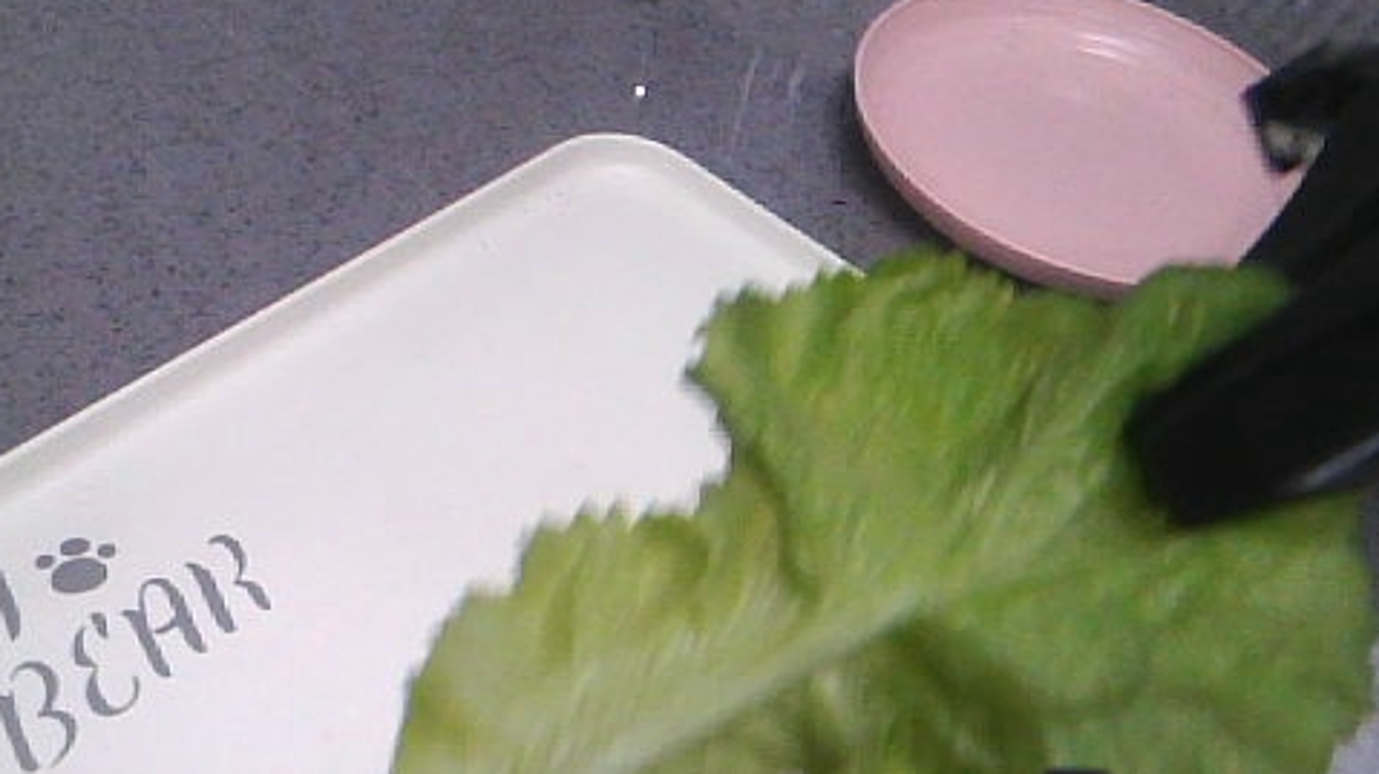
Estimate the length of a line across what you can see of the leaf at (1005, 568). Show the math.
Real span: about 12.7 cm
Opposite edges: (509, 585), (1363, 556)
Span in pixels = sqrt((1363 - 509)^2 + (585 - 556)^2) = 854 px
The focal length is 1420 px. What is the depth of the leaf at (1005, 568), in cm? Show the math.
Distance from the camera = focal length * real span / span in pixels = 1420 * 12.7 / 854 = 21.1 cm
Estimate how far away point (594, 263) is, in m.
0.51
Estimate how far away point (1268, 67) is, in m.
0.66
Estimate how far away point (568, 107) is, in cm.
57.6
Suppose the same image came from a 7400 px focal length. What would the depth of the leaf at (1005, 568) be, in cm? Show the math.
Distance from the camera = focal length * real span / span in pixels = 7400 * 12.7 / 854 = 110.0 cm
